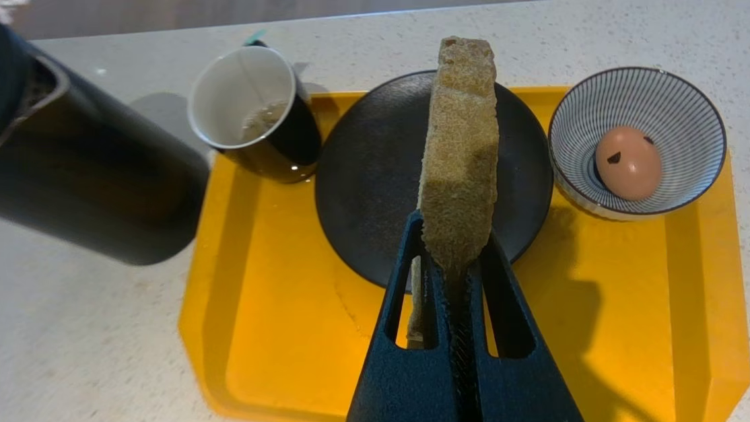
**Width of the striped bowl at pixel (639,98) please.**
I'd say 11.9 cm.

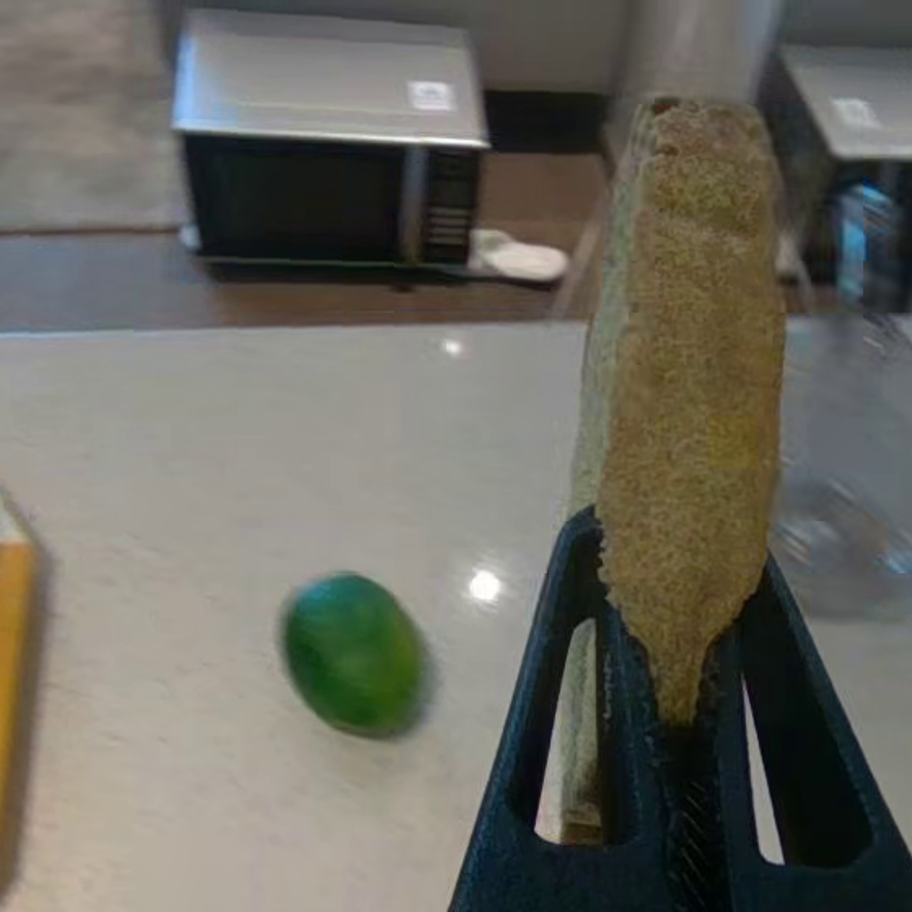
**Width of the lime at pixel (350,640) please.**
I'd say 6.5 cm.

